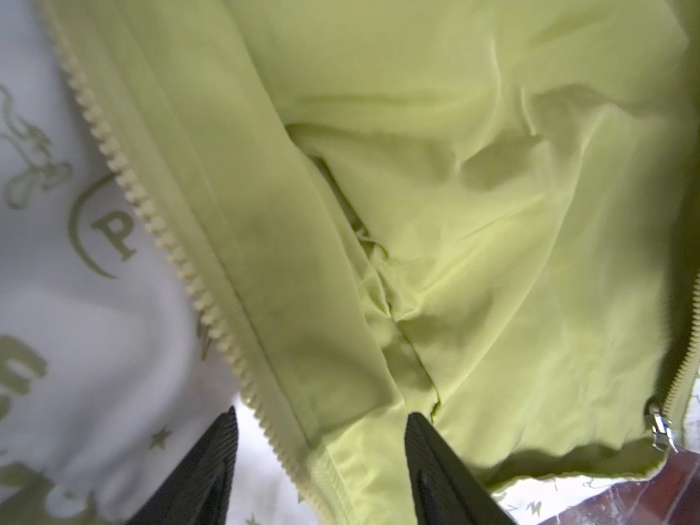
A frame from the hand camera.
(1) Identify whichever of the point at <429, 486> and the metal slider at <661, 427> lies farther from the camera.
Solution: The metal slider at <661, 427>.
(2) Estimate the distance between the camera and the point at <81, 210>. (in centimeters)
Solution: 5.9 cm.
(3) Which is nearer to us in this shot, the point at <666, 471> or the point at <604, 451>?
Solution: The point at <604, 451>.
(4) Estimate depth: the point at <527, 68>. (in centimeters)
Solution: 12.0 cm.
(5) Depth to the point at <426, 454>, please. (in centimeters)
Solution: 7.7 cm.
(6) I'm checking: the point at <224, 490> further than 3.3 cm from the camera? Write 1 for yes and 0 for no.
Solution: 1
